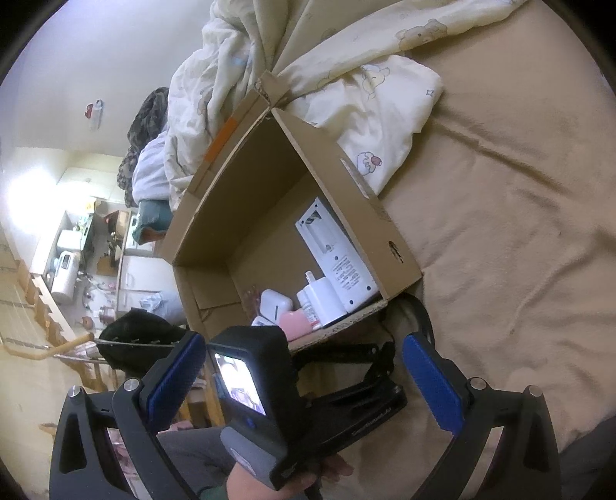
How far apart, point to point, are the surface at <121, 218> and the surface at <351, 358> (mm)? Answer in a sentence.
A string stretched from the surface at <121, 218> to the surface at <351, 358> would measure 3364 mm.
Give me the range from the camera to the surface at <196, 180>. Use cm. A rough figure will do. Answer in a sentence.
Relative to the camera, the surface at <196, 180> sits at a depth of 41 cm.
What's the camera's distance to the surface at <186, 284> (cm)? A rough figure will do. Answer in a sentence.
The depth of the surface at <186, 284> is 33 cm.
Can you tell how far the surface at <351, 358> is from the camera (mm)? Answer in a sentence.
The depth of the surface at <351, 358> is 234 mm.
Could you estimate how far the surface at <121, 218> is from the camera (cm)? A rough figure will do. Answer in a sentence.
The range from the camera to the surface at <121, 218> is 239 cm.
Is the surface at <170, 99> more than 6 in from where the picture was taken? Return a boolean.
true
